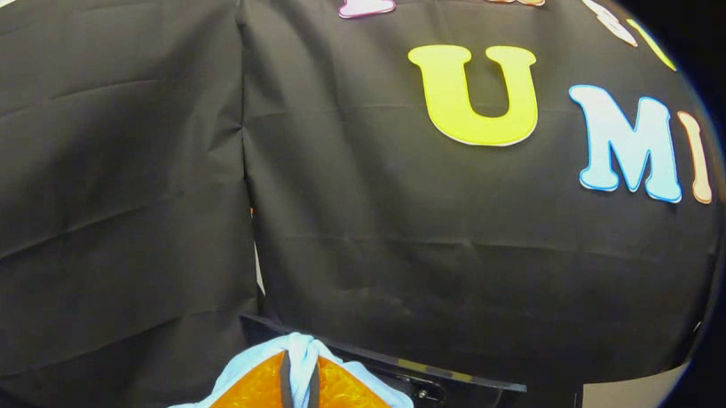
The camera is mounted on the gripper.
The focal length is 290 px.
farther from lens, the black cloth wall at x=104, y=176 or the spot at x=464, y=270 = spot at x=464, y=270
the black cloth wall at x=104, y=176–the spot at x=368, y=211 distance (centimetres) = 65.5
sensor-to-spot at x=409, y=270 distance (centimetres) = 72.9
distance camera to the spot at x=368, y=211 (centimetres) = 73.0
